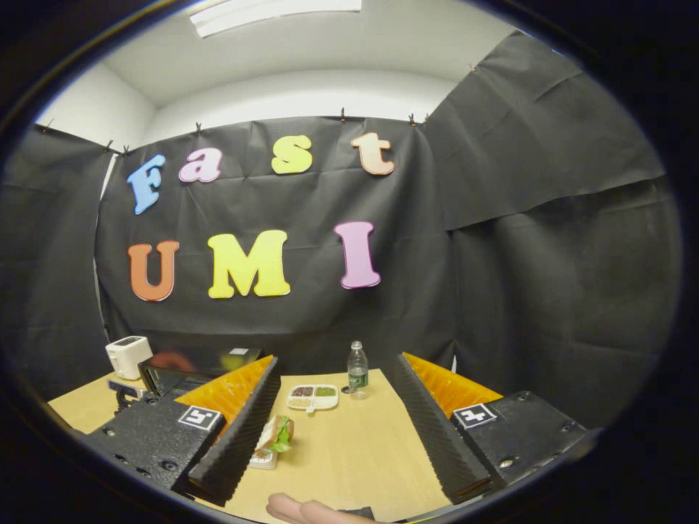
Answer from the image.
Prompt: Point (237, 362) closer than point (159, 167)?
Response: yep

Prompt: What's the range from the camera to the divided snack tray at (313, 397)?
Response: 59.6 cm

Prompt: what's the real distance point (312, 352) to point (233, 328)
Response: 34.4 cm

